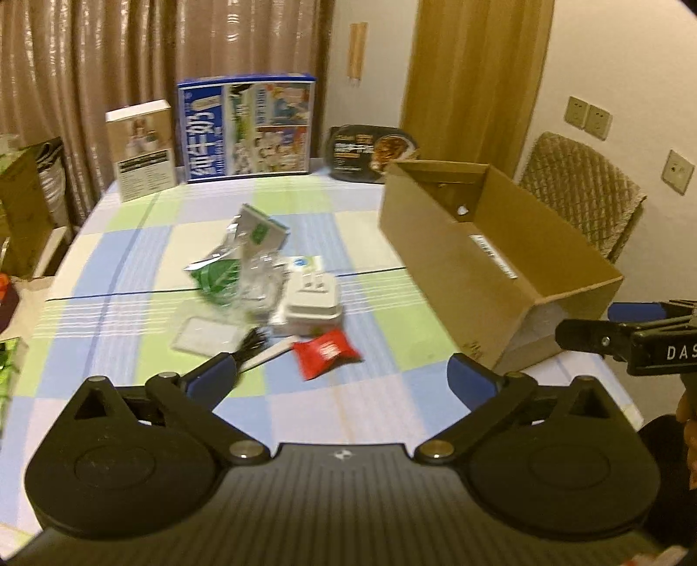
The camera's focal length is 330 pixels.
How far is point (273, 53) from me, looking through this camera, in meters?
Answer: It's 1.196m away.
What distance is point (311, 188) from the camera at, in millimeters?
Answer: Roughly 667mm from the viewpoint.
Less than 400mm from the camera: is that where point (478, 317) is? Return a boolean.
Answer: True
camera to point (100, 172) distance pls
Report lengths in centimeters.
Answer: Approximately 122.7cm.
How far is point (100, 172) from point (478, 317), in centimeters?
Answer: Roughly 172.0cm.
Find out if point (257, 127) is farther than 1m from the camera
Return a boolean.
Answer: False
